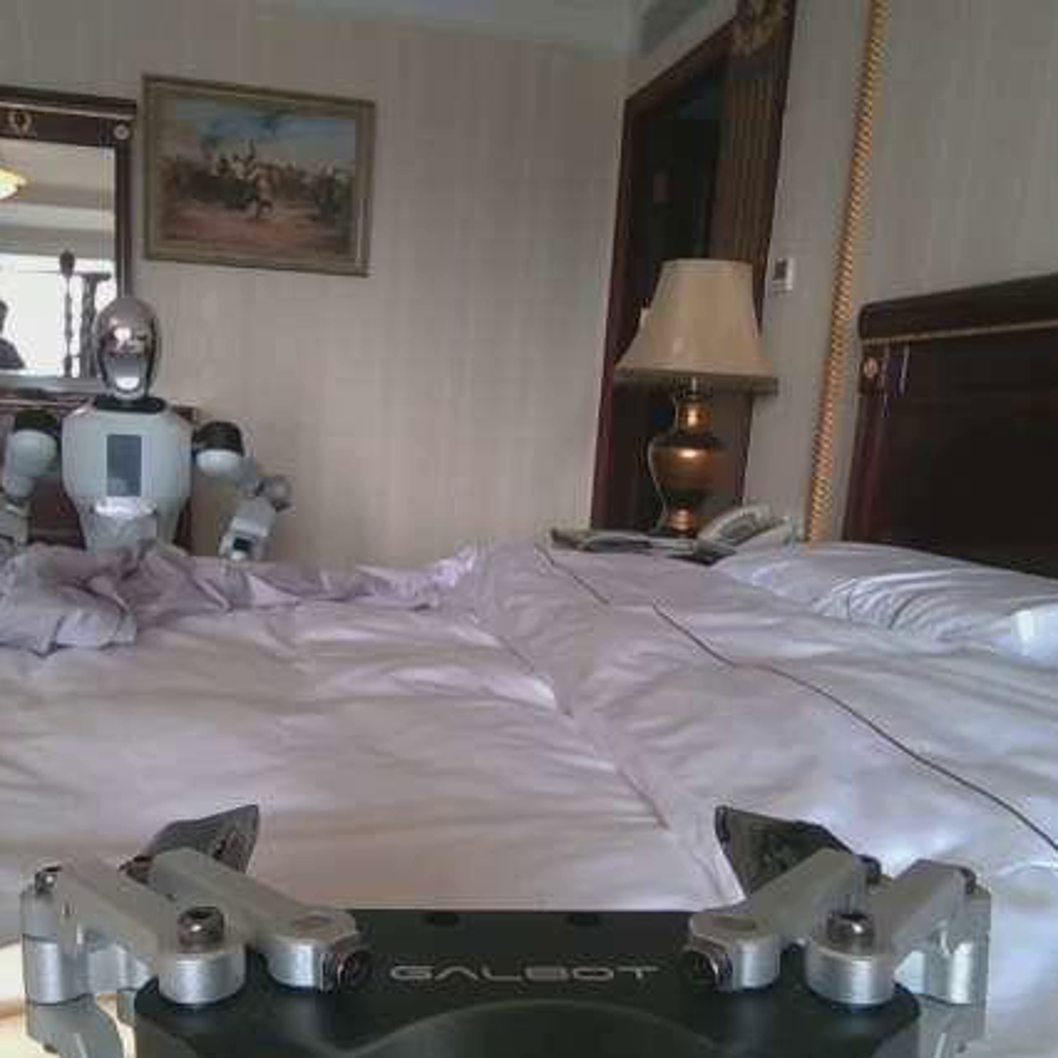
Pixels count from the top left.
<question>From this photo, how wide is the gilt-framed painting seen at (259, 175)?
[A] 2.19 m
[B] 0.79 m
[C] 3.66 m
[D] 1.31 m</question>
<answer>[B] 0.79 m</answer>
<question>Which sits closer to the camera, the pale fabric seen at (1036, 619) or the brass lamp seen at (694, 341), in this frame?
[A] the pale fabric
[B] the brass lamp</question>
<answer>[A] the pale fabric</answer>
